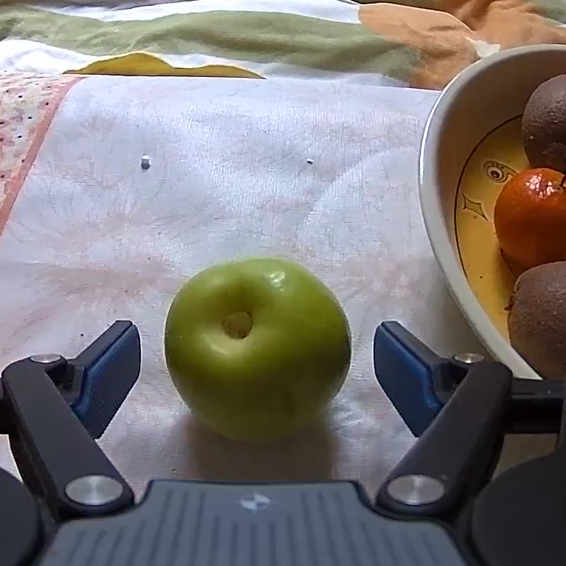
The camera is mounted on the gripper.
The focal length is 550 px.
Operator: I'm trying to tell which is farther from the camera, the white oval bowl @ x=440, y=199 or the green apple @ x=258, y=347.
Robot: Farther: the white oval bowl
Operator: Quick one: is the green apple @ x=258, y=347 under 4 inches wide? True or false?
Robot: True
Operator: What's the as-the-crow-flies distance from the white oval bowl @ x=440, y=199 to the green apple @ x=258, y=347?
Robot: I get 8.3 centimeters.
